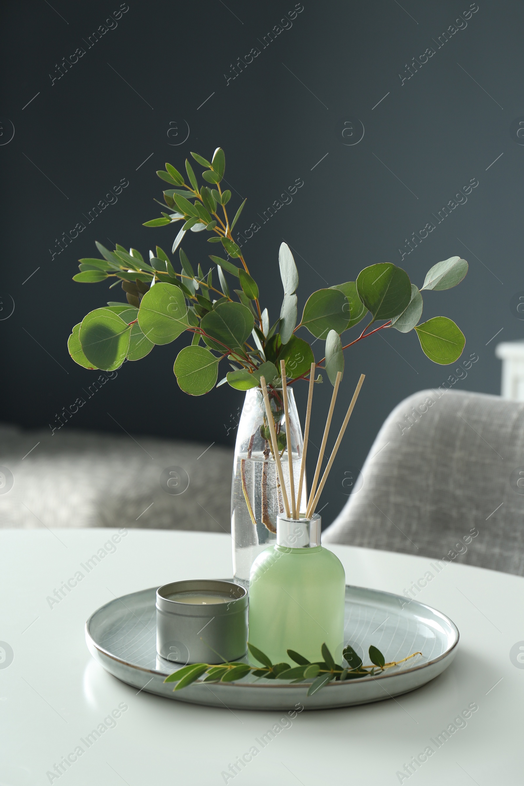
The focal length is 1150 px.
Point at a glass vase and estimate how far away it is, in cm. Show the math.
Position in the image: (261, 477)
Endpoints: (245, 587), (275, 389)
Size in pixels = √((275 − 245)² + (587 − 389)²) = 200 px
Actual size ≈ 17.4 cm
Distance = focal length × actual size / size in pixels = 1150 × 17.4 / 200 = 100.0 cm
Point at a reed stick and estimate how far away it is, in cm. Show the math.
Position in the image: (288, 432)
Endpoints: (282, 360), (294, 517)
Size in pixels = √((294 − 282)² + (517 − 360)²) = 157 px
Actual size ≈ 12.7 cm
Distance = focal length × actual size / size in pixels = 1150 × 12.7 / 157 = 93.0 cm
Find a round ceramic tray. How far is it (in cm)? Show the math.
Position in the image: (362, 630)
Endpoints: (92, 652), (453, 652)
Size in pixels = 453 − 92 = 361 px
Actual size ≈ 29.5 cm
Distance = focal length × actual size / size in pixels = 1150 × 29.5 / 361 = 94.0 cm
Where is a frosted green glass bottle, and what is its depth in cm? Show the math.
Position in the image: (297, 594)
Endpoints: (288, 662), (297, 520)
Size in pixels = √((297 − 288)² + (662 − 520)²) = 142 px
Actual size ≈ 11.0 cm
Distance = focal length × actual size / size in pixels = 1150 × 11.0 / 142 = 89.1 cm
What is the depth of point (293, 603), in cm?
88.9
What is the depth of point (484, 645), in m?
1.00
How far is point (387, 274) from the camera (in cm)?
90.6
